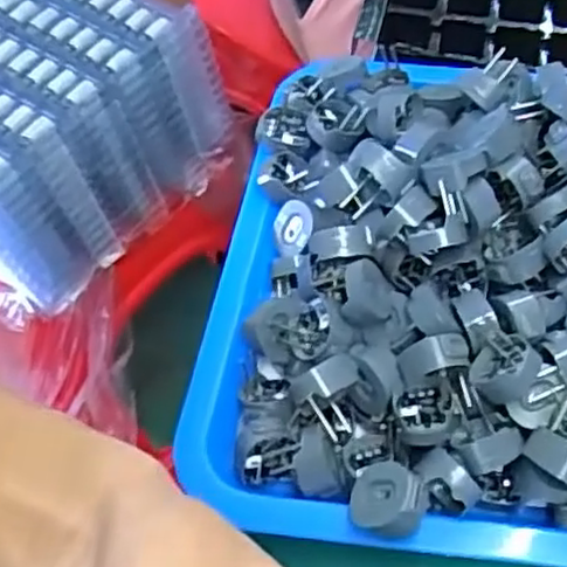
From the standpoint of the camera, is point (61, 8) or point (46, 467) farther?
point (61, 8)

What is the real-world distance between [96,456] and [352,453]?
0.366ft

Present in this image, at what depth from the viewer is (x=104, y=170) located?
67.2 cm

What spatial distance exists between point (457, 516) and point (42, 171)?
0.43 m

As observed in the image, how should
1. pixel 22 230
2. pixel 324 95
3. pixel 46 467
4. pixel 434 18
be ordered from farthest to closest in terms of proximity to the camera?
pixel 22 230
pixel 434 18
pixel 324 95
pixel 46 467

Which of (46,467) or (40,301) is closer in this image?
(46,467)

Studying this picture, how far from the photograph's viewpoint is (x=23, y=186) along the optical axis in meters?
0.62

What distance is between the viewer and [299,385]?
0.33m

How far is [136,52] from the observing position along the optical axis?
647 millimetres

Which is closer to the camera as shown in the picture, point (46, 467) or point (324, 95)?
point (46, 467)

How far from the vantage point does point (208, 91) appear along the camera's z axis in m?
0.73

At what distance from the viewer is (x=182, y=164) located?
760 millimetres

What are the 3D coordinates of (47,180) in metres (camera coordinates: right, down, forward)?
(-0.173, -0.078, 0.631)

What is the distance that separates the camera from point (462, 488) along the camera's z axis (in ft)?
1.01

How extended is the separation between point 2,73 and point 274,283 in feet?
1.18

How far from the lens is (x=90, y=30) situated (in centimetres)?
66.0

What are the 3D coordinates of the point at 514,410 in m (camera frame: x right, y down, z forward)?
(0.094, 0.052, 0.321)

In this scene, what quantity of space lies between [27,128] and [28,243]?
0.309 ft

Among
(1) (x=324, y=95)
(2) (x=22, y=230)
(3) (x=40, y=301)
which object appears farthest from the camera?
(3) (x=40, y=301)

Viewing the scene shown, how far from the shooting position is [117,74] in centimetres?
63.8

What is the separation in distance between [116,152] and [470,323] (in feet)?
1.37

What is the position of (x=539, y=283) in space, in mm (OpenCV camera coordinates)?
(114, 0, 347)

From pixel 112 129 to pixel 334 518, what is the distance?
422mm
